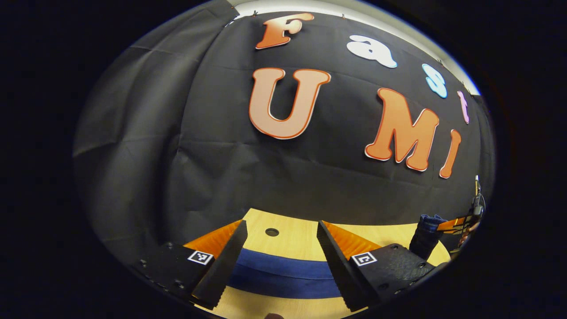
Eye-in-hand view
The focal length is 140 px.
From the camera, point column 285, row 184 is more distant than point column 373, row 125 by 185mm.
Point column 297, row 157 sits 534mm from the camera.
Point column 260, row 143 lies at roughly 561mm from the camera.
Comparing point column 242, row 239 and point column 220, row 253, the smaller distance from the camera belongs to point column 220, row 253.
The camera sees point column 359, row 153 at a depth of 453mm.
